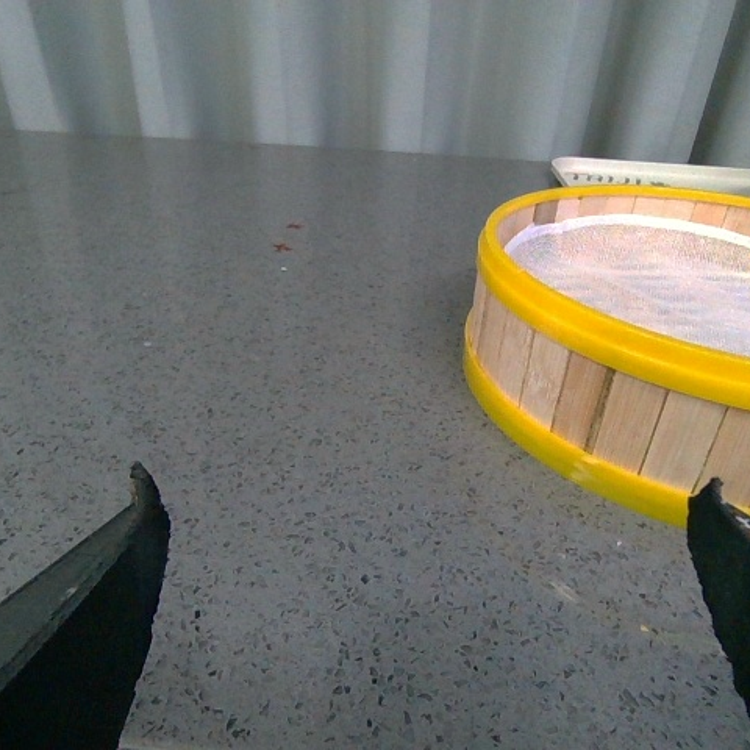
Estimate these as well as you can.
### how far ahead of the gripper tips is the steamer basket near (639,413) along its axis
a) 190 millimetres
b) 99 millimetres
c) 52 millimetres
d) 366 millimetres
b) 99 millimetres

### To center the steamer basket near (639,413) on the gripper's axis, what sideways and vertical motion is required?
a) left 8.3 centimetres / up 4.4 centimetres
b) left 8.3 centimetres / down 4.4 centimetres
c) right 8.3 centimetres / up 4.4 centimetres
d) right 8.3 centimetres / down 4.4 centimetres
d) right 8.3 centimetres / down 4.4 centimetres

